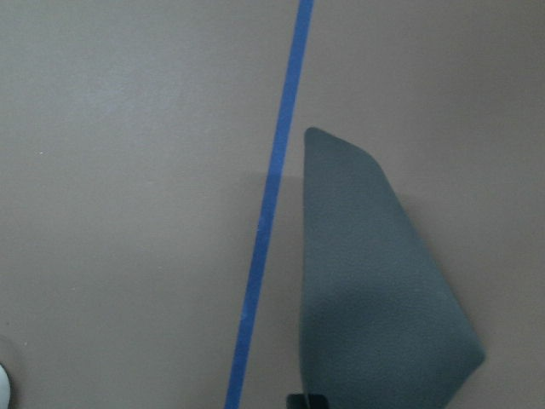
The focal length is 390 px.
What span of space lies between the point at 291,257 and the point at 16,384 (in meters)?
0.234

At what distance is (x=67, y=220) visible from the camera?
0.966ft

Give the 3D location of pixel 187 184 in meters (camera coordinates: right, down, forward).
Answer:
(-0.061, -0.013, 0.280)

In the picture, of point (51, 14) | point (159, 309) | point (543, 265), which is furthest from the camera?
point (51, 14)

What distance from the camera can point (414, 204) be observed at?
25.4cm

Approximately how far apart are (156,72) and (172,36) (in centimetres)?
2.8

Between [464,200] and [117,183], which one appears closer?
[464,200]

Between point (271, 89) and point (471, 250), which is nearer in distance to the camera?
point (471, 250)

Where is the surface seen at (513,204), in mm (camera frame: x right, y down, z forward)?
(150, 1, 245)

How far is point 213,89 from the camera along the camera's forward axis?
279mm

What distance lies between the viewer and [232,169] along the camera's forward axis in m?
0.275

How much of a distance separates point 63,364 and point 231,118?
8.70 inches

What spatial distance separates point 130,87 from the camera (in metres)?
0.289

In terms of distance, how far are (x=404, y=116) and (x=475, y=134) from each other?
1.79 inches

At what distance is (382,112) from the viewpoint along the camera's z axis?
0.851 feet

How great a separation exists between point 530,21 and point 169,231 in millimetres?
275

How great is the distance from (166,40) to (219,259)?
0.163 m

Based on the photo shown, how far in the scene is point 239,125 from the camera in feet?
0.901

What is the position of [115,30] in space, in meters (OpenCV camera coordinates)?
(-0.117, -0.129, 0.293)

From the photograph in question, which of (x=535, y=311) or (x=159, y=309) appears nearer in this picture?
(x=535, y=311)

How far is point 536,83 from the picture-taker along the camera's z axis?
0.802ft

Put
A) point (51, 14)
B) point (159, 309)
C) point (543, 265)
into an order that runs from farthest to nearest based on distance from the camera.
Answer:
point (51, 14)
point (159, 309)
point (543, 265)

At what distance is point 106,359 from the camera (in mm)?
287
